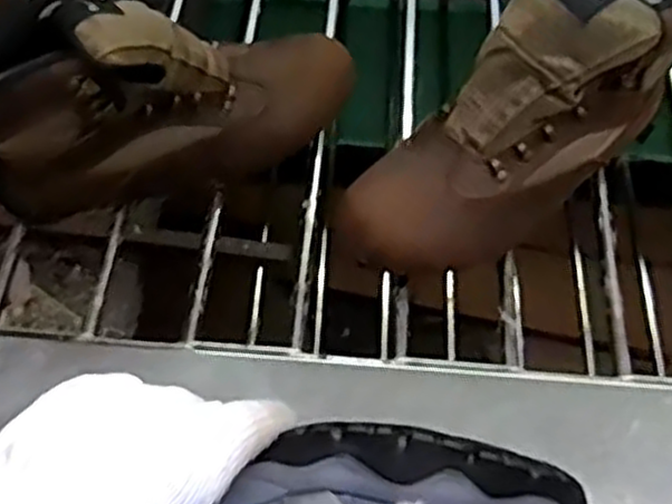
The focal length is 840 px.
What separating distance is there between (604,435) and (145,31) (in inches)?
14.17

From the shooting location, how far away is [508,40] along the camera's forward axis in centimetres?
53.5

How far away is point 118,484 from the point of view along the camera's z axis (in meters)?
0.341

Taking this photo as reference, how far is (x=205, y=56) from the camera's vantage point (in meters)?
0.568

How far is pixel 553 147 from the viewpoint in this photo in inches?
22.32

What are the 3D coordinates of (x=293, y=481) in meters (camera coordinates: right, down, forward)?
(-0.020, 0.102, 0.387)

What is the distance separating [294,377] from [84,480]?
7.97 inches

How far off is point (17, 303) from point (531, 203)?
52.1 centimetres

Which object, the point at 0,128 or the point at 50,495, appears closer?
the point at 50,495

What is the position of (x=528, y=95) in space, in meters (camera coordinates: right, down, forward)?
(0.120, -0.099, 0.533)

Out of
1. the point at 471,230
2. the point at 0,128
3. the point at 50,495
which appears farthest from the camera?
the point at 471,230

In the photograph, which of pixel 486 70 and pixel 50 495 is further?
pixel 486 70

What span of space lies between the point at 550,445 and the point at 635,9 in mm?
260

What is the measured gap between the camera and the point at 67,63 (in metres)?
0.491

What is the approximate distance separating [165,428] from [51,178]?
0.836 ft

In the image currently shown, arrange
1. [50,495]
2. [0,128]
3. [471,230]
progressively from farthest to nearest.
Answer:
[471,230] → [0,128] → [50,495]

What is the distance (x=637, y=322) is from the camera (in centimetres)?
95.0

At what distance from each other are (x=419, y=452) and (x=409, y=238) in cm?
20.1

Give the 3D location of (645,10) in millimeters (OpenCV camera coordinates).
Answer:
(184, -145, 508)

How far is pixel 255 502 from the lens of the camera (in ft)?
1.267

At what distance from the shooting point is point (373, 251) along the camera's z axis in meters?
0.546

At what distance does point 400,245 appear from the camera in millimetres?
552
